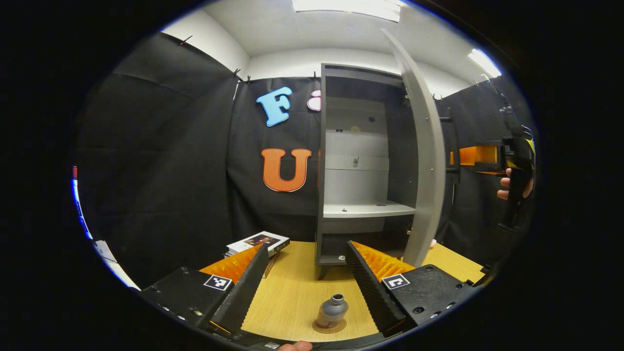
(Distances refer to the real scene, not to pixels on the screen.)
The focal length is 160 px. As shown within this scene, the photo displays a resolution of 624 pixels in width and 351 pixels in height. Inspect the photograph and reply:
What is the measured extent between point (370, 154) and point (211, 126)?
0.924 meters

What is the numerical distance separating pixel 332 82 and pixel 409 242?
0.769 m

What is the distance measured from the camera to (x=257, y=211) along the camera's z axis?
3.012 feet

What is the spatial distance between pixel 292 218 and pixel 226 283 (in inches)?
34.25

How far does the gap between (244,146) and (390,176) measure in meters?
0.884

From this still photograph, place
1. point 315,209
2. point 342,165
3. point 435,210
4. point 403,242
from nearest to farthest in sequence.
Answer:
point 435,210 < point 403,242 < point 342,165 < point 315,209

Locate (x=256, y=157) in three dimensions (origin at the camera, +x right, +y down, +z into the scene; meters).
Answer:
(-0.340, -0.137, 0.934)

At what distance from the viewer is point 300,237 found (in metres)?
0.901

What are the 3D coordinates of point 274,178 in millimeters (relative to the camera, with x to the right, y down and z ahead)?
(-216, 9, 918)

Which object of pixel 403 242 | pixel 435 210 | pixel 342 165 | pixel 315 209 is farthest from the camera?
pixel 315 209

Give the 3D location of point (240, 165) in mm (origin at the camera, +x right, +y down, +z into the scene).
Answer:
(-448, -86, 924)

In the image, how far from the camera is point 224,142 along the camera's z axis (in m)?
0.872

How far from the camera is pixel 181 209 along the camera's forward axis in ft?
1.891

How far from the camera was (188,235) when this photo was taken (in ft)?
1.925

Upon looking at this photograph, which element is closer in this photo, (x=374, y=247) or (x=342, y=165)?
(x=374, y=247)

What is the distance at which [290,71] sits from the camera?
102.5 cm

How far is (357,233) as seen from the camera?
27.40 inches

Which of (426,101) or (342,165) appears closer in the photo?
(426,101)

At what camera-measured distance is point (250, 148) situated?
3.085ft

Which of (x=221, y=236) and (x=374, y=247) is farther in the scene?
(x=221, y=236)

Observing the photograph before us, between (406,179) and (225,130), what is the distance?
3.484 feet

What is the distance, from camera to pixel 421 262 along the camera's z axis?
0.339 metres

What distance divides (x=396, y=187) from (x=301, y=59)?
1.398m
